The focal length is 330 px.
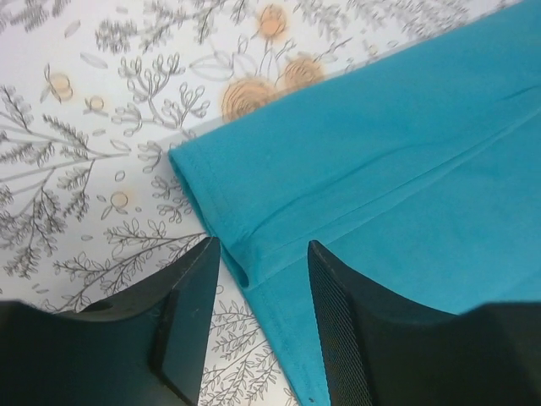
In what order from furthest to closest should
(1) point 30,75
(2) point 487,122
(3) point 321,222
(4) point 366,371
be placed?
(2) point 487,122 → (3) point 321,222 → (1) point 30,75 → (4) point 366,371

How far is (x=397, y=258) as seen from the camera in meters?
0.244

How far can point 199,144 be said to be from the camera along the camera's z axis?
0.190 m

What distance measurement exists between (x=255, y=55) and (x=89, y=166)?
0.390ft

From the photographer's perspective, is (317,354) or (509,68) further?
(509,68)

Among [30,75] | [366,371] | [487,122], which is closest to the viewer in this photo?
[366,371]

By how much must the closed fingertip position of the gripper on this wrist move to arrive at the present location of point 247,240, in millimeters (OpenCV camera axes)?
(-9, 3, 54)

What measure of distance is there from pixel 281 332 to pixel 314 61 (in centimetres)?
18.2

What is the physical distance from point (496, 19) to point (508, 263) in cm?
19.5

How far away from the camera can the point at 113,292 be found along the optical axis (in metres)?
0.194

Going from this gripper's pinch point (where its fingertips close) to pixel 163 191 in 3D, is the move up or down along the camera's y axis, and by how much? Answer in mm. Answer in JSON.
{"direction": "up", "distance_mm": 27}

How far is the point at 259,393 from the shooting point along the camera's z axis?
0.742 feet

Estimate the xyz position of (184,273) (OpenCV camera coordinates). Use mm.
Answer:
(-24, 20, 100)

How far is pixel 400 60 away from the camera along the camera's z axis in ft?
0.731

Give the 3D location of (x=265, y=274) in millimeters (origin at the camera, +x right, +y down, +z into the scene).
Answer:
(1, 43, 211)

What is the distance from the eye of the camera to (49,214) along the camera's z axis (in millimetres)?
181

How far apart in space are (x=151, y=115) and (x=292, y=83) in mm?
91

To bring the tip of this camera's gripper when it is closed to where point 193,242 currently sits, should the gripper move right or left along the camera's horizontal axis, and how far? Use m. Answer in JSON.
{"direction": "left", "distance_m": 0.042}

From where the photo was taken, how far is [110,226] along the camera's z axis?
190 millimetres

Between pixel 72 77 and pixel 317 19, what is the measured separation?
15.3 cm

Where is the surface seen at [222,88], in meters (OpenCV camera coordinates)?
(-0.025, -0.072, 0.201)

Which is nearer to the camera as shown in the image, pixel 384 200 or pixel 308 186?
pixel 308 186

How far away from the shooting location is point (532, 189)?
279mm

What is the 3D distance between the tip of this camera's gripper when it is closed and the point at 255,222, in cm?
5.6

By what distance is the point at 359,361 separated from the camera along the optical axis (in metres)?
0.066

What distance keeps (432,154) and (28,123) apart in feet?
0.847
